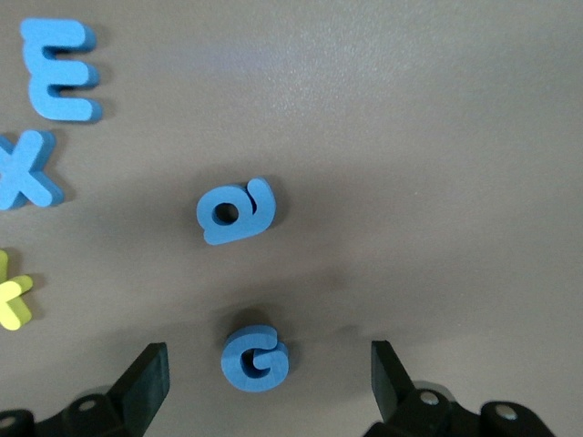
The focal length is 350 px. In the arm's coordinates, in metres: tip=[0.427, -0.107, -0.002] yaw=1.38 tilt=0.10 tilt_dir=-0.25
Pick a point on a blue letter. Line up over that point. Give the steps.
Blue letter: pixel (47, 36)
Where the gripper would land: (270, 348)
Offset right in the image ≈ -0.081 m
Offset up in the image ≈ 0.133 m
Image right, in the arm's axes = (cos(yaw), sin(yaw)) = (cos(1.38), sin(1.38)) = (0.190, 0.982)
Image up, in the arm's axes = (-sin(yaw), cos(yaw)) = (-0.982, 0.190)
Move = offset right × image right + offset up × image up = -0.081 × (0.190, 0.982) + 0.133 × (-0.982, 0.190) = (-0.146, -0.054) m
New position = tip + move = (0.427, -0.107) + (-0.146, -0.054) = (0.281, -0.161) m
Distance to move = √((-0.146)² + (-0.054)²) = 0.156 m
Lined up before the move (within 0.02 m)? 0.156 ≥ 0.02, so no
